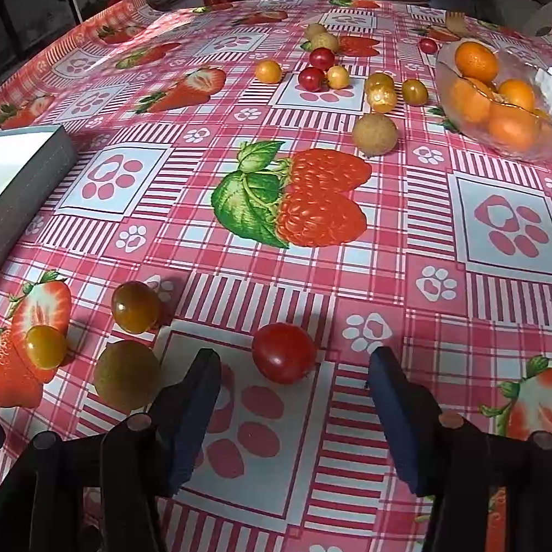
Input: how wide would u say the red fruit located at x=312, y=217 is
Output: 4.4 centimetres.
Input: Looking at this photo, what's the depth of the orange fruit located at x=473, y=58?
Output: 18.5 centimetres.
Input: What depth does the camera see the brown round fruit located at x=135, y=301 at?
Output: 12.7 centimetres.
